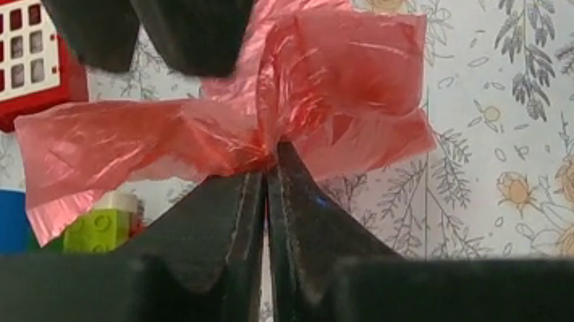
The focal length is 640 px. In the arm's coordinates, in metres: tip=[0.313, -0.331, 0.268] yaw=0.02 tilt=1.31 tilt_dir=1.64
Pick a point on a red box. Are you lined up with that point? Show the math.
Red box: pixel (31, 73)
Spot straight below the gripper: (266, 147)
Error right in the image ~ -0.203 m
Error up in the image ~ 0.126 m
Image right, in the arm's axes = (cos(yaw), sin(yaw)) = (cos(0.02), sin(0.02)) = (1.000, 0.020)
Image up, in the arm's axes = (-sin(yaw), cos(yaw)) = (-0.020, 1.000)
Move = error right * image right + error up * image up = -0.203 * (1.000, 0.020) + 0.126 * (-0.020, 1.000) = (-0.206, 0.122) m
New position = tip + move = (0.313, -0.331) + (-0.206, 0.122) = (0.107, -0.209) m
Distance to move = sqrt((-0.206)**2 + 0.122**2) = 0.239 m
Lined up (within 0.02 m)? 0.239 >= 0.02, so no
